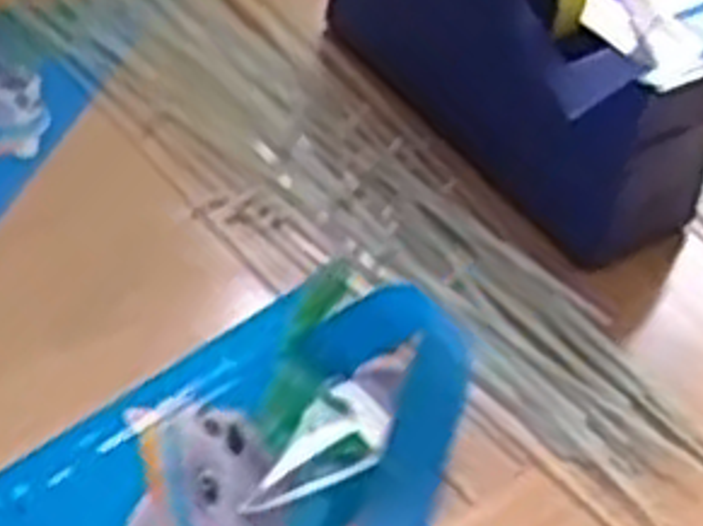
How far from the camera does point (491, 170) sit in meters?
0.733

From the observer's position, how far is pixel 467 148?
2.430ft

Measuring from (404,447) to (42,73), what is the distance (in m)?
0.271

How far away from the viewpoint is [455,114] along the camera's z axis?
735 millimetres

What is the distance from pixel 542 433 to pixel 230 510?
0.135m

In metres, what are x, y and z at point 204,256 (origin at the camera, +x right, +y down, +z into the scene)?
(-0.064, -0.003, 0.698)

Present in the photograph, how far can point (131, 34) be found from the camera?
0.782 meters

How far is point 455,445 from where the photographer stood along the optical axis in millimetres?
630

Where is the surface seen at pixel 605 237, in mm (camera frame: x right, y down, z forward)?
(114, -11, 721)

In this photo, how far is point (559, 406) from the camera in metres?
0.648

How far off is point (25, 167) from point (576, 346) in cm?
25.7

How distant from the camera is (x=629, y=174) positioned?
69.0 cm

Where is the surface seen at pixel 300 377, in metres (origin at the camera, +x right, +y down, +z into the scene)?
(-0.020, 0.045, 0.635)

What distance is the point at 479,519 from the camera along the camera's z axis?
0.612m

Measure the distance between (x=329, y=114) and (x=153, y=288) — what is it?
0.131 metres

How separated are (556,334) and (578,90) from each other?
10.4 centimetres

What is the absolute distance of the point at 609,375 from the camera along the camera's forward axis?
660 mm
